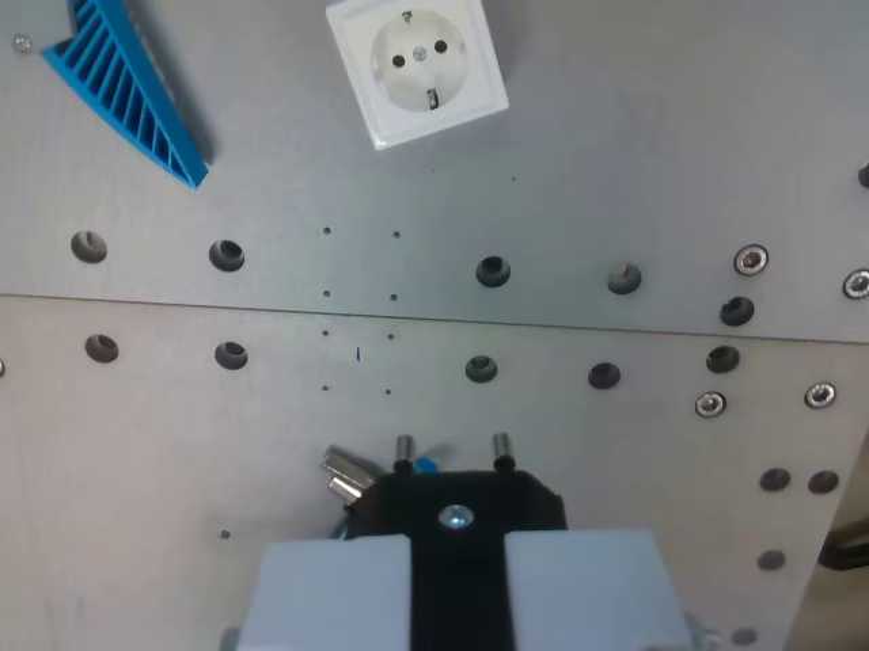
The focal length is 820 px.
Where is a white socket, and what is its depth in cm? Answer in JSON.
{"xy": [421, 64], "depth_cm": 35.6}
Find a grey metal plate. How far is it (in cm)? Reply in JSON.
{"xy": [133, 457], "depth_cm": 49.6}
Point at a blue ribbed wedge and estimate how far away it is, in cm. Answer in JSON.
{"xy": [106, 67], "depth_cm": 36.5}
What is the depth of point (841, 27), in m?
0.384
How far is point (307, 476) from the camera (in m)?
0.502
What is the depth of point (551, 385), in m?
0.473
